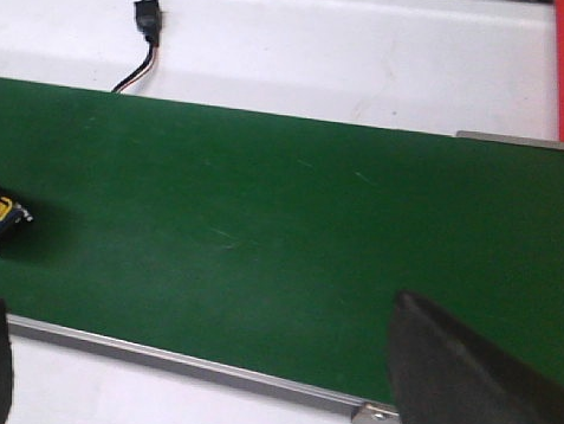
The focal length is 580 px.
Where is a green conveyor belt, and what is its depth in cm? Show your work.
Position in the image: (239, 238)
Endpoints: (184, 351), (215, 108)
Span in pixels = √((215 − 184)² + (351 − 108)²) = 245 px
Actual span ≈ 14.2 cm
Depth = focal length × actual span ÷ span in pixels = 580 × 14.2 ÷ 245 = 33.6 cm
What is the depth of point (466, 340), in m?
0.091
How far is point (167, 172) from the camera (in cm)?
33.5
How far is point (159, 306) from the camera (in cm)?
30.0
